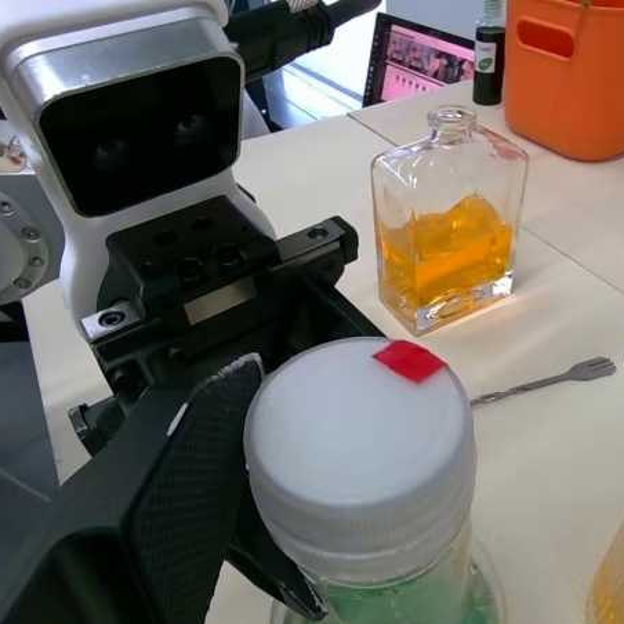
Q: Tell me which of the liquid at (445, 261) and the white cap at (359, 452) is more distant from the lens.
A: The liquid.
Q: Can I get the width of the liquid at (445, 261)? In cm, please.
A: Approx. 9.9 centimeters.
